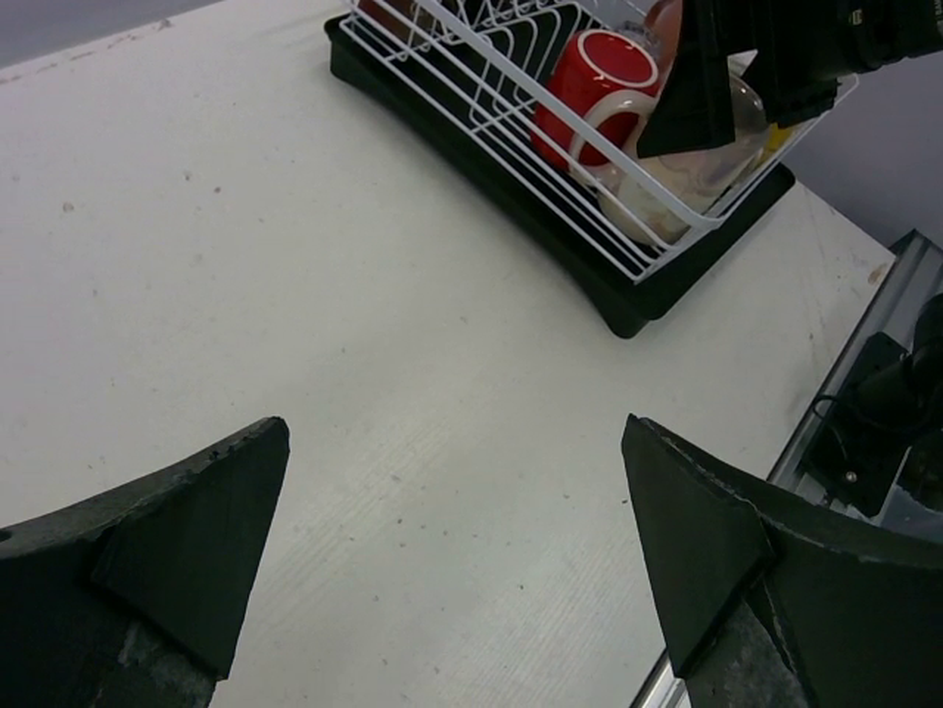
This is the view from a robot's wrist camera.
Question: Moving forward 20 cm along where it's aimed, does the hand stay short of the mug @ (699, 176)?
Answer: Yes.

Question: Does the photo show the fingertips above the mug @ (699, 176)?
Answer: No.

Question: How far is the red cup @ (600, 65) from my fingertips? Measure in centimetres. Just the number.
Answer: 39.5

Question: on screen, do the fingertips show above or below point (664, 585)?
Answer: Above.

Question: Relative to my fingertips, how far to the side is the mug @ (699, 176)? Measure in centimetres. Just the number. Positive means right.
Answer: +16.8

